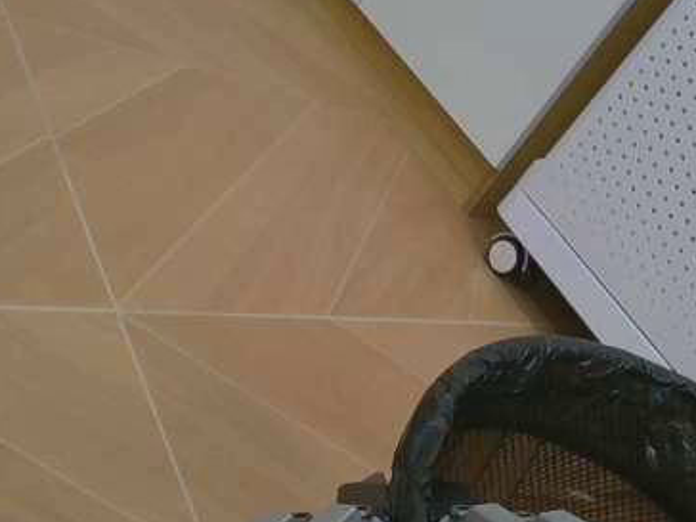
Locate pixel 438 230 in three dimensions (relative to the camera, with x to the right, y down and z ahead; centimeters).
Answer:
(11.3, -3.7, 93.4)

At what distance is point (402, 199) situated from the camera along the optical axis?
94.3 centimetres

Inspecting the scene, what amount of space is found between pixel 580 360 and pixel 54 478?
30.7 centimetres

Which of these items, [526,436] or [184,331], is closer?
[526,436]

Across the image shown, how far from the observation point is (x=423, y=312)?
76.9cm

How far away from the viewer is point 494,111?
97.8 cm

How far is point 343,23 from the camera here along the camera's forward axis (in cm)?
131.3

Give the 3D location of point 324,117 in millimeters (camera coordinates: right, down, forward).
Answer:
(-31, -187, 1009)

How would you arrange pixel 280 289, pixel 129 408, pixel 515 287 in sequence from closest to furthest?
pixel 129 408
pixel 280 289
pixel 515 287

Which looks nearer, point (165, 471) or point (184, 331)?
point (165, 471)

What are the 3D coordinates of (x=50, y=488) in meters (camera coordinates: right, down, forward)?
(-0.165, 0.127, 0.411)

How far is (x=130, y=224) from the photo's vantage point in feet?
2.052

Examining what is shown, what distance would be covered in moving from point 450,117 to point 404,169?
0.322 feet

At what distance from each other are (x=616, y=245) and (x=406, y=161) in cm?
33.8

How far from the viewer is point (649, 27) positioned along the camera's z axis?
861 mm

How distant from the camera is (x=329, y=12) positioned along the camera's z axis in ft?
4.385

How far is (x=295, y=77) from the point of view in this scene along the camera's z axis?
105.8cm

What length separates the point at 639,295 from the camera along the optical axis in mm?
780

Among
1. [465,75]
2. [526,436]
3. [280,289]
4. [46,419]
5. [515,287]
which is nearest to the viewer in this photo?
[526,436]

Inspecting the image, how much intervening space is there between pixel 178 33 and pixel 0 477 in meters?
0.688

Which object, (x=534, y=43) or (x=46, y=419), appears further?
(x=534, y=43)

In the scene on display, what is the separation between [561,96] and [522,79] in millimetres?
60

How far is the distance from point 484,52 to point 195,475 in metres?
0.718
